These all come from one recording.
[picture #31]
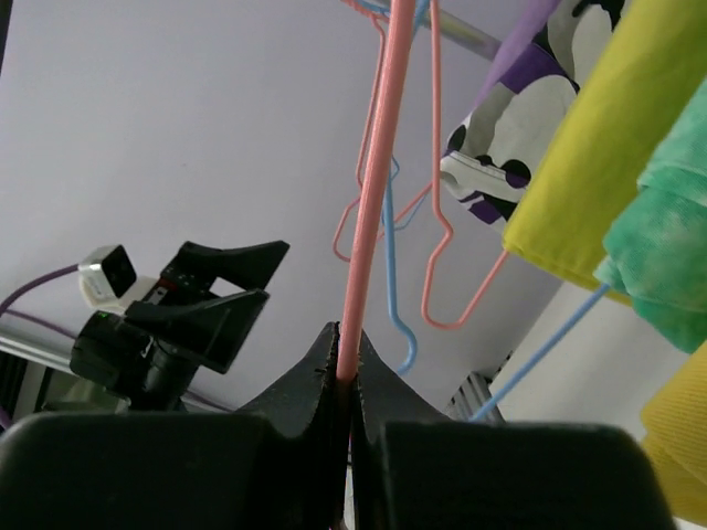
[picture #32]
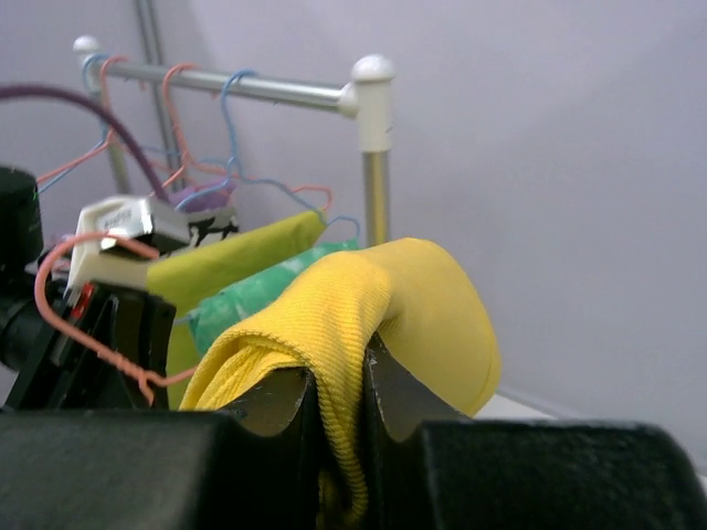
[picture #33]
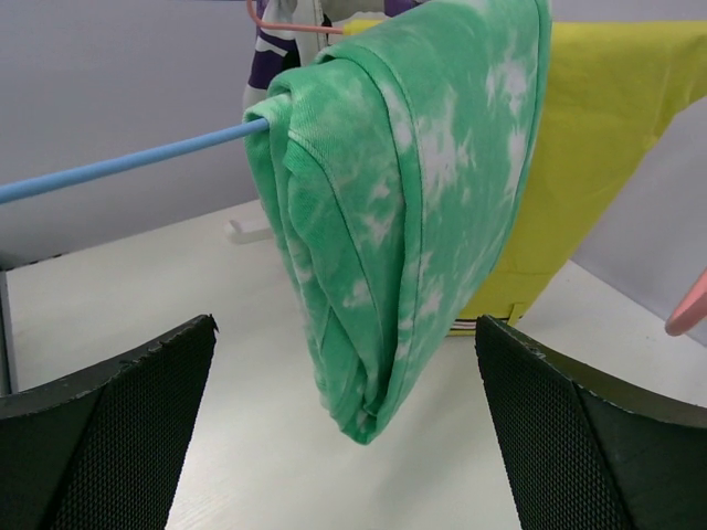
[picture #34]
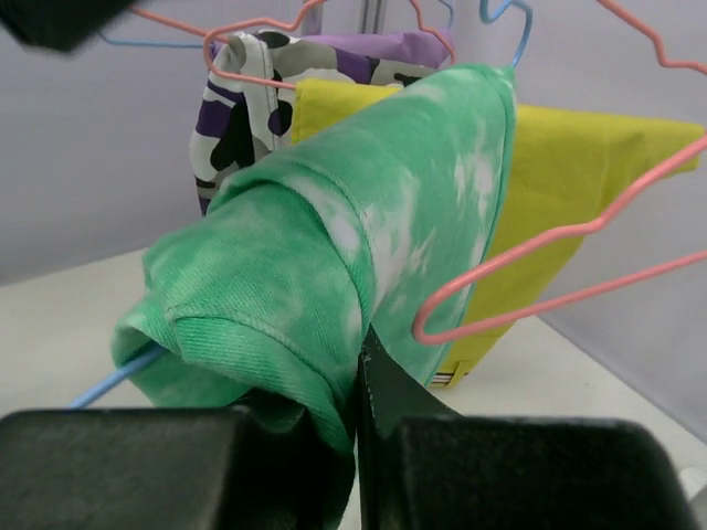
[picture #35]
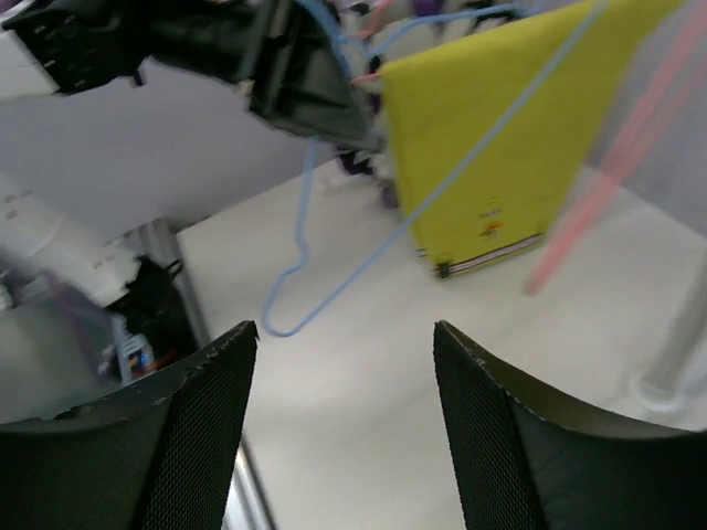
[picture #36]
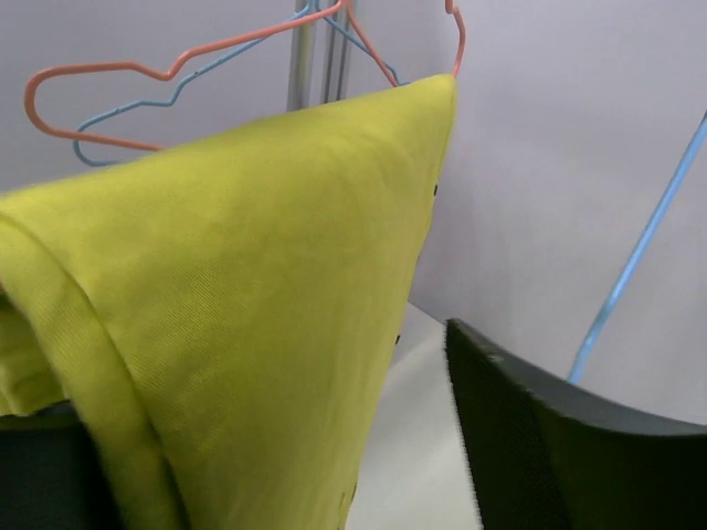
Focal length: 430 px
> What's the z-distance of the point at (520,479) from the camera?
About 7.6 cm.
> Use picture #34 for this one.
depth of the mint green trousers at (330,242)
About 11.0 cm.
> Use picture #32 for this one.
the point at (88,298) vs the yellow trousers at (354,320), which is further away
The point at (88,298).
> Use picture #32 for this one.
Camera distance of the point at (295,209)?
About 87.7 cm.
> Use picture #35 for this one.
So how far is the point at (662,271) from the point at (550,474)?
About 67.7 cm.
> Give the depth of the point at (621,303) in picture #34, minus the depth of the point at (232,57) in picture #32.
-23.1 cm.
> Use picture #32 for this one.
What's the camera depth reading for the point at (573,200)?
About 61.0 cm.
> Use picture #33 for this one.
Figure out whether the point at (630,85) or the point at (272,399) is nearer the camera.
The point at (630,85).
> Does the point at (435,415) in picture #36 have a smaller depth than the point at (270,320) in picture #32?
No.
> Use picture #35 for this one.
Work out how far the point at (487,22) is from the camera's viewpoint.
About 55.7 cm.
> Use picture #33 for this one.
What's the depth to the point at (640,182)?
About 55.8 cm.
